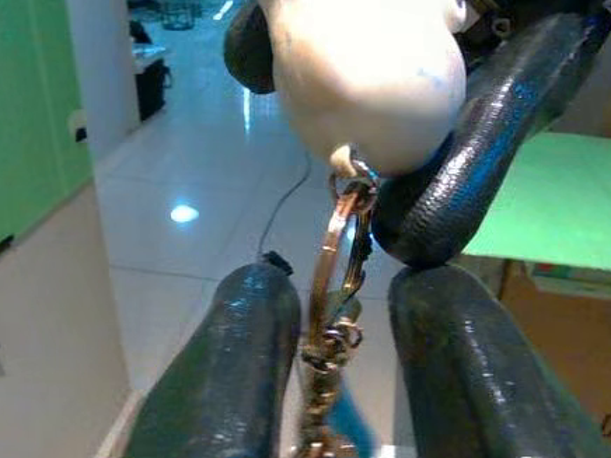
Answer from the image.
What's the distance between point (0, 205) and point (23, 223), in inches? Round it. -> ~2 inches.
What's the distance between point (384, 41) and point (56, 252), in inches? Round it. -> ~30 inches.
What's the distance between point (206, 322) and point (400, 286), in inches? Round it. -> ~1 inch.
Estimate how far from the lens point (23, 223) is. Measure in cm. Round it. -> ~68 centimeters.
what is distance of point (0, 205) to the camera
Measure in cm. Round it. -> ~64 centimeters.
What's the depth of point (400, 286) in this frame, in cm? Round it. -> ~9 centimeters.
